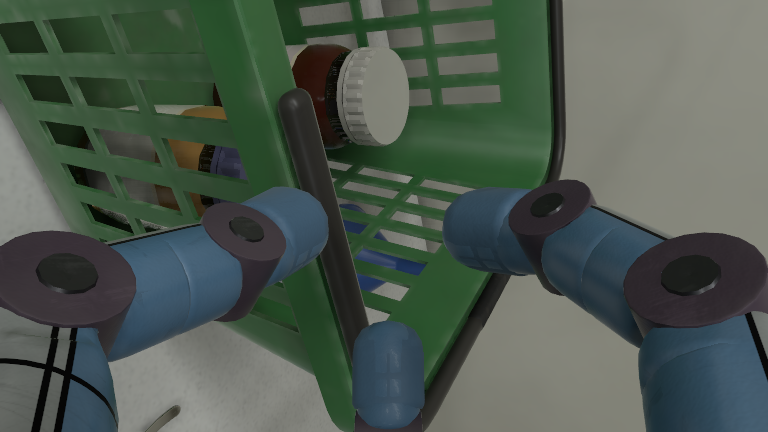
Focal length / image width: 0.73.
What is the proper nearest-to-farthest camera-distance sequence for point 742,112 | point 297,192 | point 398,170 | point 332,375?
point 297,192, point 332,375, point 398,170, point 742,112

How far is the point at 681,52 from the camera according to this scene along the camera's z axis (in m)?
0.52

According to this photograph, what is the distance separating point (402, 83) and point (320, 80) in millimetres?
63

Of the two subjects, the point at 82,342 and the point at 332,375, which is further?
the point at 332,375

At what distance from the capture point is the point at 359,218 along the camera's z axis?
39.5cm

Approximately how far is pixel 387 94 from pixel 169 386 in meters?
0.27

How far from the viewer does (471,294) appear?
321mm

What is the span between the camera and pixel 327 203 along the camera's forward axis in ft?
0.57

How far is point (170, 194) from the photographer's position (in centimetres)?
30.1

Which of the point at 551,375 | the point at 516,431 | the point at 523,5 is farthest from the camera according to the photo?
the point at 516,431

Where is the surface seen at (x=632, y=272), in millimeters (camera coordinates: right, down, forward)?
(36, 8, 81)

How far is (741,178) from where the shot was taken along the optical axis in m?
0.55

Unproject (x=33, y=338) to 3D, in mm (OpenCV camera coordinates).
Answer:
(-40, 14, 64)

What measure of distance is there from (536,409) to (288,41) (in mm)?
665

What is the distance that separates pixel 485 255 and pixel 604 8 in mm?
497

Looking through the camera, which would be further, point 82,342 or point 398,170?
point 398,170

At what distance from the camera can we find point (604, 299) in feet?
0.28

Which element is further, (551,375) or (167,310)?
(551,375)

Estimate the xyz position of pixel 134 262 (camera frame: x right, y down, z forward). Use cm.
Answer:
(-3.6, 0.7, 8.3)

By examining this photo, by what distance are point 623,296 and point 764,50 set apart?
52.3 cm

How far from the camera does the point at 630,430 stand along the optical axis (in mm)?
793

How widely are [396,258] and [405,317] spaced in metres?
0.26

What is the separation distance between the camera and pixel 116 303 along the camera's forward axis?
0.247 ft
